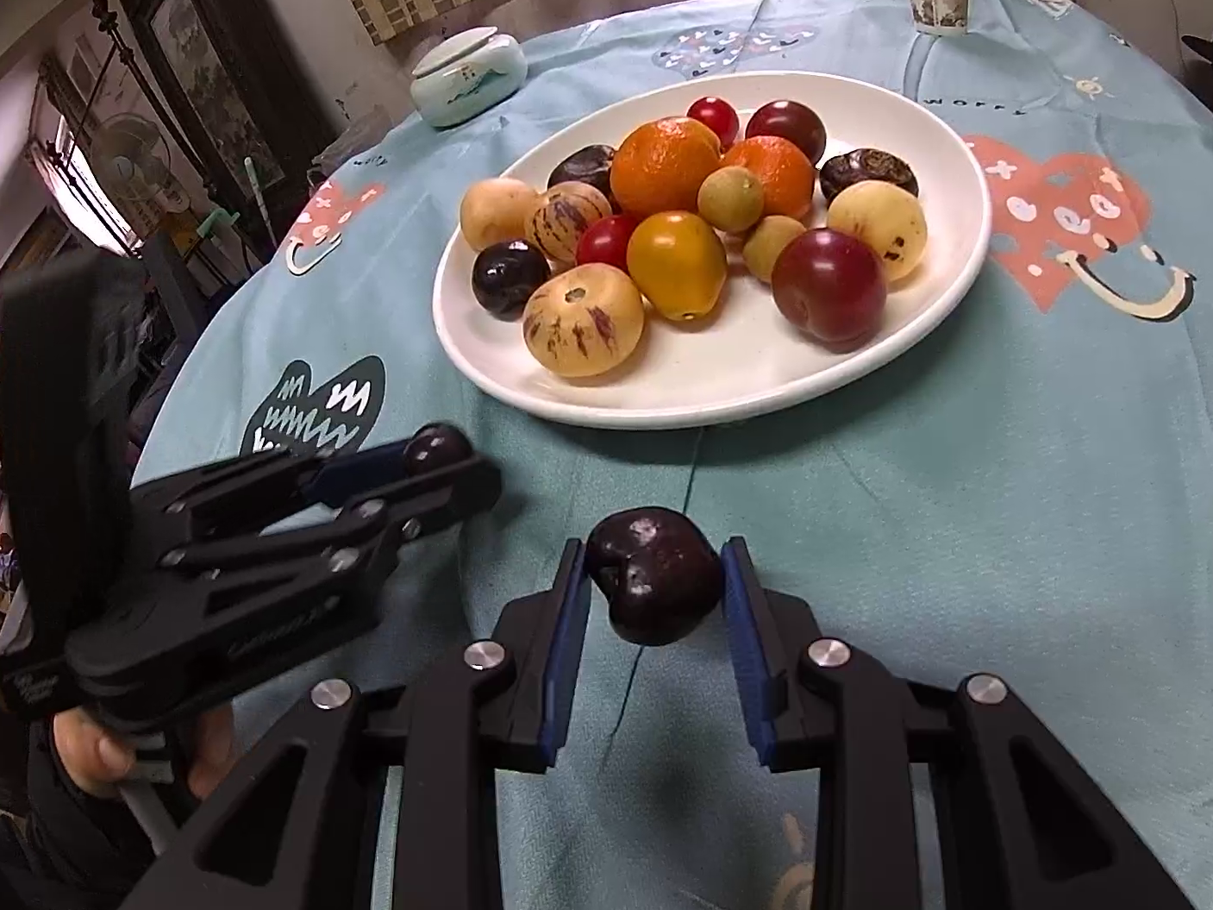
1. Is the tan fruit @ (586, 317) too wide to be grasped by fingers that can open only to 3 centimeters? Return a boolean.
true
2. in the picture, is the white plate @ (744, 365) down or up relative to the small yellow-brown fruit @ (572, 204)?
down
